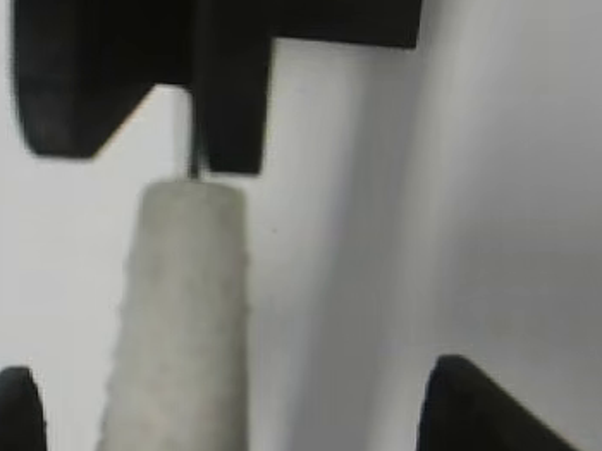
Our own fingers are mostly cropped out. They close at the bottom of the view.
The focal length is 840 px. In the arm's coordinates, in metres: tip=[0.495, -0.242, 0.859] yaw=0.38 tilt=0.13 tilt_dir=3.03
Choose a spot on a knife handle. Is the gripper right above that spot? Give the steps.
Knife handle: pixel (172, 441)
Where the gripper would land: (233, 432)
Error right in the image ≈ -0.001 m
Error up in the image ≈ 0.023 m
Image right, in the arm's axes = (cos(yaw), sin(yaw)) = (cos(0.38), sin(0.38)) = (0.929, 0.371)
Image up, in the arm's axes = (-sin(yaw), cos(yaw)) = (-0.371, 0.929)
Move = error right * image right + error up * image up = -0.001 * (0.929, 0.371) + 0.023 * (-0.371, 0.929) = (-0.009, 0.021) m
New position = tip + move = (0.495, -0.242) + (-0.009, 0.021) = (0.486, -0.221) m
Length of the move = sqrt((-0.009)^2 + 0.021^2) = 0.023 m
Lined up (within 0.02 m)? 0.023 >= 0.02, so no
